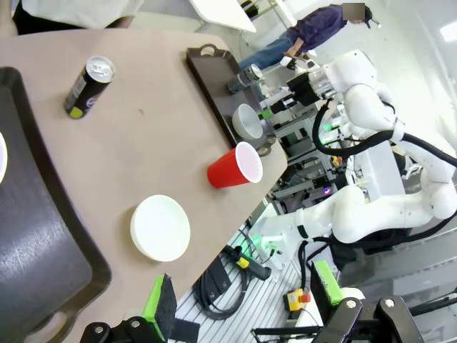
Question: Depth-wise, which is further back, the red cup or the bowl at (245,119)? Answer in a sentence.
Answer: It would be the bowl.

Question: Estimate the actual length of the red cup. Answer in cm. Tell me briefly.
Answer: About 12.4 centimeters.

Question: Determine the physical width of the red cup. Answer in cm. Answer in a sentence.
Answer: I'd say 7.7 centimeters.

